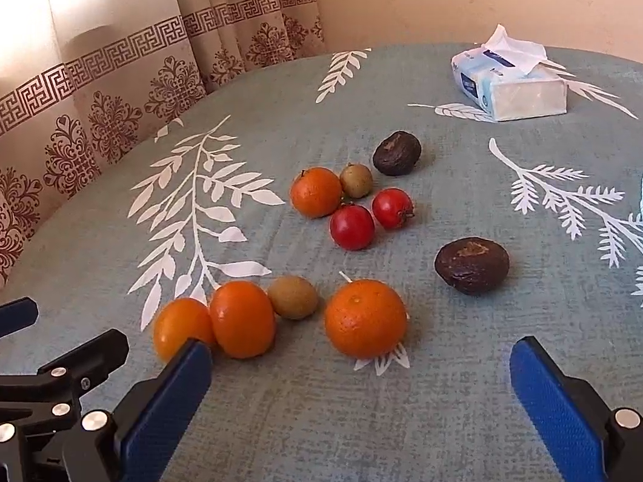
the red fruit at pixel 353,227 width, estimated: 2.9 cm.
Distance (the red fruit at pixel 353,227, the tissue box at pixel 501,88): 22.0 cm.
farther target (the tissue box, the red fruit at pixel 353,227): The tissue box.
